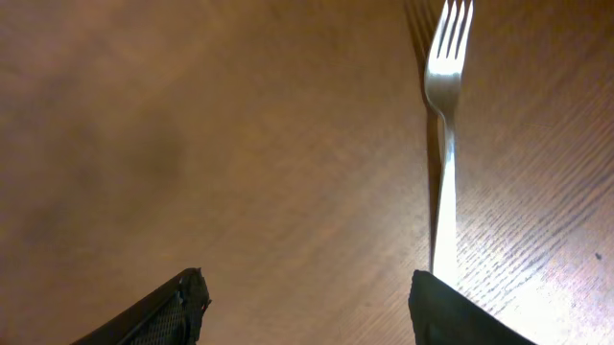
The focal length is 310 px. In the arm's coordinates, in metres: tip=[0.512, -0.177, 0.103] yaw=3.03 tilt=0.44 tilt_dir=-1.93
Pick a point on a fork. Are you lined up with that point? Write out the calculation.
Fork: at (448, 47)
Where the gripper would land: (285, 224)
Gap right in the picture ≈ 0.111 m
Gap up in the picture ≈ 0.120 m
Picture right, in the arm's axes = (cos(yaw), sin(yaw)) = (cos(3.03), sin(3.03)) = (-0.994, 0.111)
Picture up, in the arm's axes = (-sin(yaw), cos(yaw)) = (-0.111, -0.994)
Move = gap right * picture right + gap up * picture up = 0.111 * (-0.994, 0.111) + 0.120 * (-0.111, -0.994) = (-0.124, -0.107) m
New position = tip + move = (0.512, -0.177) + (-0.124, -0.107) = (0.388, -0.284) m
Distance to move = sqrt((-0.124)^2 + (-0.107)^2) = 0.164 m
Lined up (within 0.02 m)? 0.164 >= 0.02, so no
